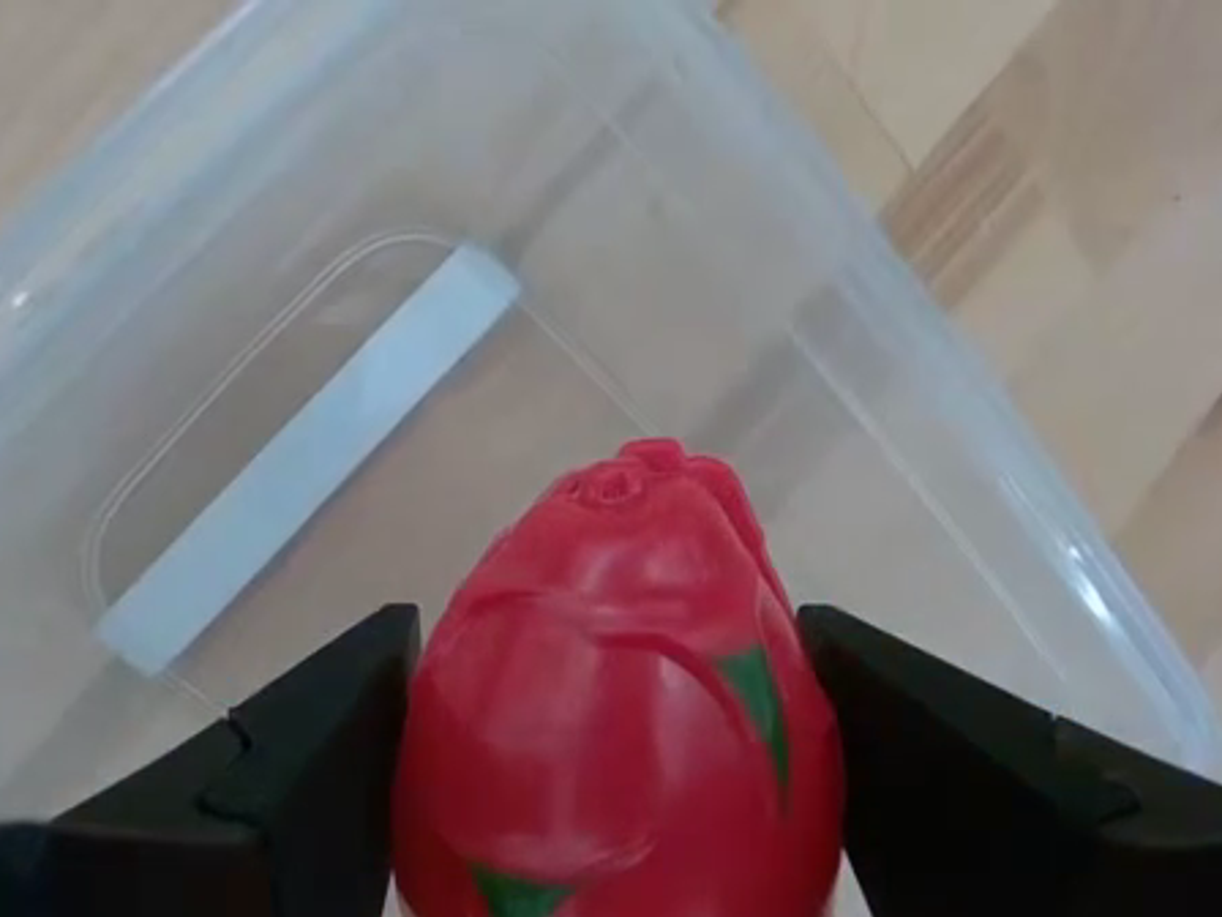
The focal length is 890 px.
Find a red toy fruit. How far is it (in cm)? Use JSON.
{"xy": [620, 790], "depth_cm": 7.6}
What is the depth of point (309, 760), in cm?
6.8
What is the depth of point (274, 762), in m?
0.067
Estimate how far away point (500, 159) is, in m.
0.139
